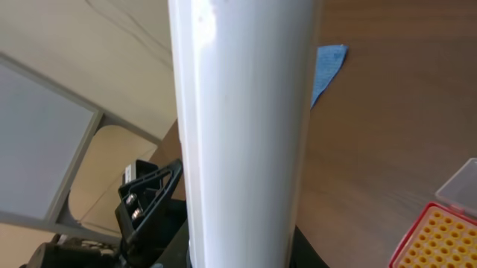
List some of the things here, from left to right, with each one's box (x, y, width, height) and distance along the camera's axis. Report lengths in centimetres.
- whiteboard: [0, 59, 95, 161], 118.2 cm
- blue cloth: [311, 45, 37, 63], 50.3 cm

